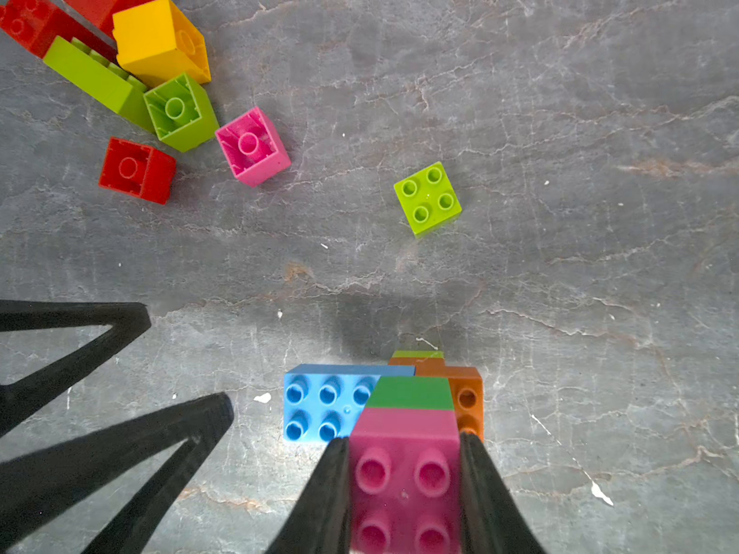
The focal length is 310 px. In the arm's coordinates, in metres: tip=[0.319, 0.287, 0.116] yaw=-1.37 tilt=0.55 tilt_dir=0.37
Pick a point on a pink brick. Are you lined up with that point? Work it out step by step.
Pink brick: pixel (402, 485)
Going straight down, the gripper lands at: (404, 452)
Offset right in the image ≈ 0.000 m
Offset up in the image ≈ -0.003 m
Image right, in the arm's axes = (cos(yaw), sin(yaw)) = (cos(-1.37), sin(-1.37)) = (0.199, -0.980)
Image up, in the arm's axes = (-sin(yaw), cos(yaw)) = (0.980, 0.199)
Move = offset right × image right + offset up × image up = 0.000 × (0.199, -0.980) + (-0.003) × (0.980, 0.199) = (-0.003, -0.001) m
Goal = tip + move = (0.319, 0.287) + (-0.003, -0.001) = (0.316, 0.286) m
Length of the move = √((-0.003)² + (-0.001)²) = 0.003 m
Lined up (within 0.02 m)? 0.003 < 0.02, so yes
